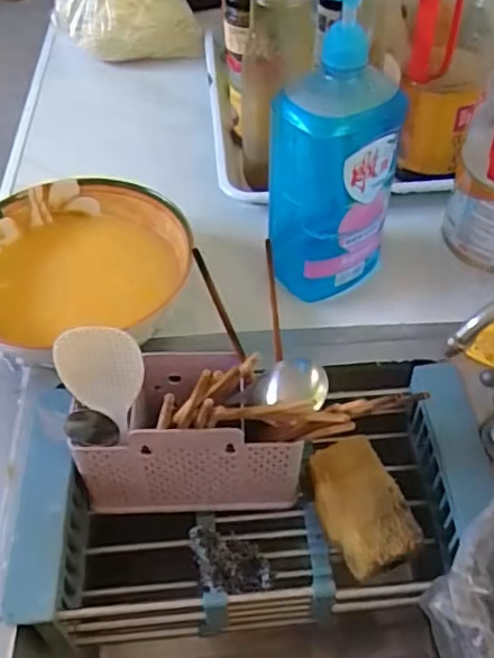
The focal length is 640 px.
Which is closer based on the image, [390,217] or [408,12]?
[408,12]

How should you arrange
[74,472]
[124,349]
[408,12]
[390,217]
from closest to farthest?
[124,349], [74,472], [408,12], [390,217]

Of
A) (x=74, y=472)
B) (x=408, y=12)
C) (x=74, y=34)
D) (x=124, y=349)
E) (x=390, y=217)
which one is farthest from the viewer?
(x=74, y=34)

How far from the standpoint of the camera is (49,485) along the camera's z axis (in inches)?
19.89

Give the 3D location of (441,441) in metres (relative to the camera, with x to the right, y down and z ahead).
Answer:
(0.176, 0.102, 0.570)

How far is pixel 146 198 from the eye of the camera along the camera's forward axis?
654 mm

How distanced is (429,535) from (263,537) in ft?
0.48

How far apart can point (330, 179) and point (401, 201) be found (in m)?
0.23

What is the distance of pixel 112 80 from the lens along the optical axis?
3.027 feet

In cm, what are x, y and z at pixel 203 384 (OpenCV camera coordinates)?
(-2.7, 3.5, 40.6)

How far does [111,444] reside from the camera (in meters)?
0.49

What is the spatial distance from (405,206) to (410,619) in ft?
1.58

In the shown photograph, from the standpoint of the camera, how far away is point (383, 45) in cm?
64.4

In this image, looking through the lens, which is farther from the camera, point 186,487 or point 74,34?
point 74,34

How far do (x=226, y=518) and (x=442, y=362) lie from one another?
0.24m

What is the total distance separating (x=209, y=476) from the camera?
1.743 feet

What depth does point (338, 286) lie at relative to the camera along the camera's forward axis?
62.4 centimetres

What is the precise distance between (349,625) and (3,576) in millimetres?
429

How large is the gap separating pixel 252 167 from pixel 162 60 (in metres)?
0.30

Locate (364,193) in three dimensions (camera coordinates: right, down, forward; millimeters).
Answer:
(101, -116, 544)

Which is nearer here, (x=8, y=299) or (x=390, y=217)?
(x=8, y=299)

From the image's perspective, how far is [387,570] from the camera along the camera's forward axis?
1.736ft

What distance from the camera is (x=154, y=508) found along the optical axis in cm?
56.4
